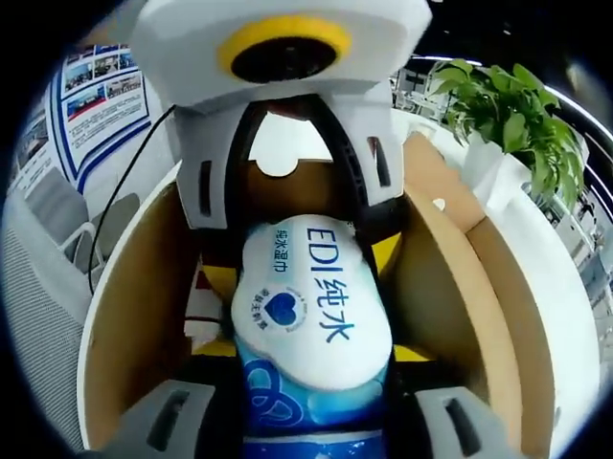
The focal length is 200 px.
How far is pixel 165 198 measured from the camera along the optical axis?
0.099m

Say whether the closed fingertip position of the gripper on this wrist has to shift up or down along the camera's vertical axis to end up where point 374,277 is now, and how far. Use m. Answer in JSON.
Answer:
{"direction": "up", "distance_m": 0.037}

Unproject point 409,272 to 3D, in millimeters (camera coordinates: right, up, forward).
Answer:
(51, -13, 101)

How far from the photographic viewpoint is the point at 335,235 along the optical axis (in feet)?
0.402

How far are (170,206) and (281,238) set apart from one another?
7.9 cm

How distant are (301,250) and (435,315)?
3.03 inches

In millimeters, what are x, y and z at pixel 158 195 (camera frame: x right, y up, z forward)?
(-100, 34, 96)

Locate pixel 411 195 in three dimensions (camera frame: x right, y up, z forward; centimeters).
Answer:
(5.9, 3.3, 11.2)

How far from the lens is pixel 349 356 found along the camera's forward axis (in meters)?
0.074

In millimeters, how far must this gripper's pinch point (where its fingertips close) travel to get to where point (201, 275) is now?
100

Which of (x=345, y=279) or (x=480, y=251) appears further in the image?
(x=480, y=251)

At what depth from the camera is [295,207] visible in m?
0.147

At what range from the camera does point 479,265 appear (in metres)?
0.151

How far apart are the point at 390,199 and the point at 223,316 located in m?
0.121

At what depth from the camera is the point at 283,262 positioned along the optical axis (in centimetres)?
10.5

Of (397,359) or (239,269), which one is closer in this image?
(397,359)

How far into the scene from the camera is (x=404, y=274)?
105mm

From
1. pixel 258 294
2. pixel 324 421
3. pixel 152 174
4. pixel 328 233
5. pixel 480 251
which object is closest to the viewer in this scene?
pixel 324 421

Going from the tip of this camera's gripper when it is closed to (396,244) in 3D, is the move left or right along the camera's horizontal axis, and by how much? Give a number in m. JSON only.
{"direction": "right", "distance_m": 0.036}

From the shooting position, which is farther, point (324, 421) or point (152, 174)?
point (152, 174)

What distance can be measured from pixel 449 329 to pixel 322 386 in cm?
5.8

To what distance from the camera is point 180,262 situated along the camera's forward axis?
0.121 meters

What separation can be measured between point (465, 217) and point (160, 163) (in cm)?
233.5

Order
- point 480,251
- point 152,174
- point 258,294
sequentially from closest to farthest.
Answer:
point 258,294 < point 480,251 < point 152,174

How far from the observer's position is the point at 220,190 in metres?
0.083

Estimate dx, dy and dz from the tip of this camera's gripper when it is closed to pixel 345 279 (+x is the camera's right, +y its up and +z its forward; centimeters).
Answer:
(0.4, 3.9, -2.5)

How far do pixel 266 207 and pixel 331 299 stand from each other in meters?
0.087
